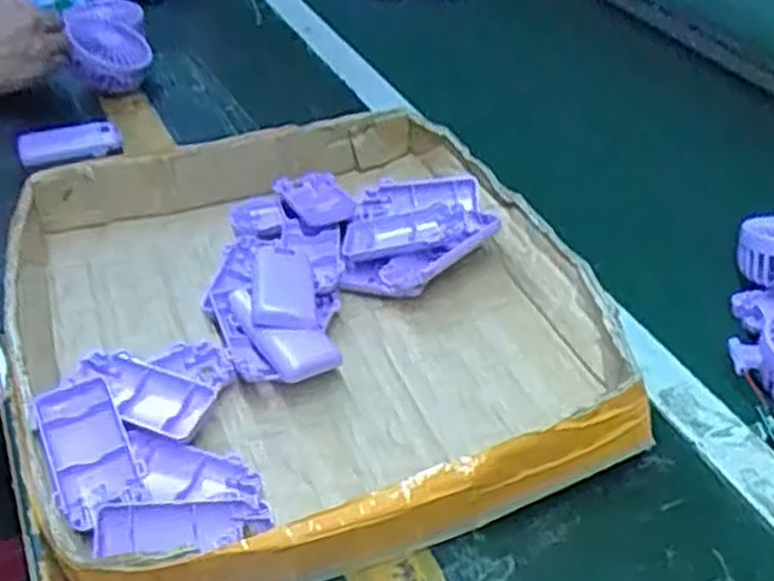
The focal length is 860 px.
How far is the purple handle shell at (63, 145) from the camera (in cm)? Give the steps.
Endpoints: (17, 153), (121, 135)
Physical size ≈ 10.2 cm
Apparent size = √((121 - 17)² + (153 - 135)²) = 106 px
Depth = focal length · physical size / apparent size = 860 · 10.2 / 106 = 82.8 cm
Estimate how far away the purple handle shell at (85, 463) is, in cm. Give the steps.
Endpoints: (53, 389), (90, 529)
Physical size ≈ 8.4 cm
Apparent size = √((90 - 53)² + (529 - 389)²) = 145 px
Depth = focal length · physical size / apparent size = 860 · 8.4 / 145 = 49.8 cm
